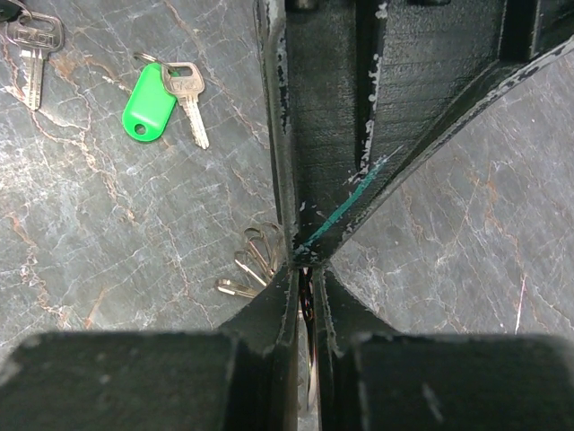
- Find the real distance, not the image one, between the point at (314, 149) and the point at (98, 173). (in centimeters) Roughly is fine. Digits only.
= 16
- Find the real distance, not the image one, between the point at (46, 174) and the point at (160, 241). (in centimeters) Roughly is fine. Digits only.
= 7
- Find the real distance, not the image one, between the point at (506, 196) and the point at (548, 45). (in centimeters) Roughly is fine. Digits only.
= 26
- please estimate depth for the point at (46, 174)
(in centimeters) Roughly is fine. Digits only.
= 21
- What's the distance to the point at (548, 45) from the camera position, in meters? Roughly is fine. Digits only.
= 0.09
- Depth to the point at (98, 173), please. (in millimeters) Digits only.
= 213
